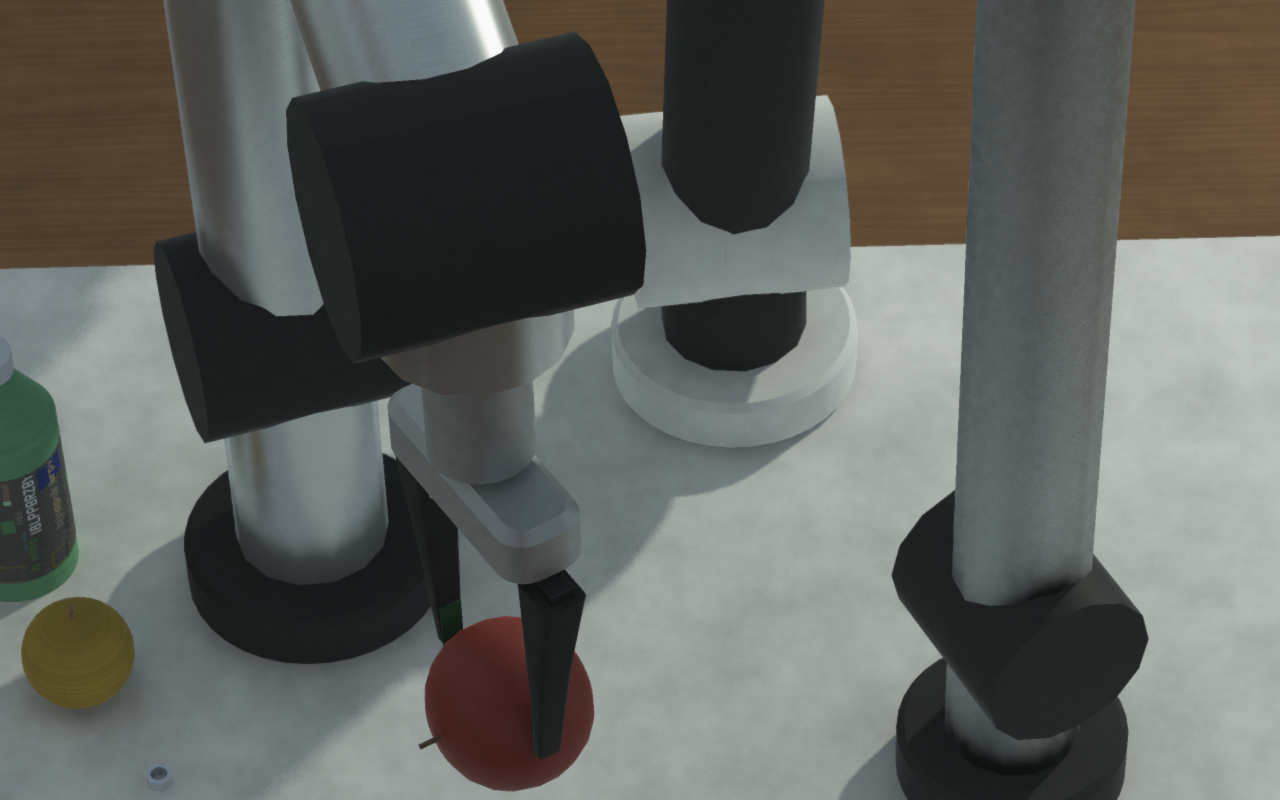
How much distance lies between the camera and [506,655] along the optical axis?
1961 millimetres

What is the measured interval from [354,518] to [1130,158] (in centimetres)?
137.1

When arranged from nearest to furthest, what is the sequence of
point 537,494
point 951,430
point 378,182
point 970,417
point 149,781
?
point 378,182 < point 537,494 < point 970,417 < point 149,781 < point 951,430

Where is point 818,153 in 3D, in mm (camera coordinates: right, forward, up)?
(97, 2440, 134)

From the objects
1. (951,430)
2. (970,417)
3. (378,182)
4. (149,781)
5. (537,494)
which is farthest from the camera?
(951,430)

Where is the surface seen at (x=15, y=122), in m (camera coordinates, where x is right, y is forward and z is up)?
(-0.512, 3.685, 0.227)

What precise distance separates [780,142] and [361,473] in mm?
282

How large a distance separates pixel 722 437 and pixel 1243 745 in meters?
0.350

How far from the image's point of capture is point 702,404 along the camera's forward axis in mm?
2507

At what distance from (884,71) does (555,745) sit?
1819 millimetres

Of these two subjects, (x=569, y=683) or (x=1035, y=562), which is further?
(x=1035, y=562)

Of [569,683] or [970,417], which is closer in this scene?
[569,683]

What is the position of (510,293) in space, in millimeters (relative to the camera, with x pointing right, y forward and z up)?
(-50, 1749, 41)

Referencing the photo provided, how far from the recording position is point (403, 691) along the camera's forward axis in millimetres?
2407

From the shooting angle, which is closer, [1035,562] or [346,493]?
[1035,562]

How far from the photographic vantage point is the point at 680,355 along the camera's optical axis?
253.2cm

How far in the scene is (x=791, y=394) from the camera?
2.509 metres

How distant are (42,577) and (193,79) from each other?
38.0 centimetres

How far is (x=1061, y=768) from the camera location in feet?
7.592

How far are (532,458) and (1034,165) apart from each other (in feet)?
0.954

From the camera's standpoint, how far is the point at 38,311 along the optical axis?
8.593 ft

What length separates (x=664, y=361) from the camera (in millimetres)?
2529

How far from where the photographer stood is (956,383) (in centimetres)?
256.1
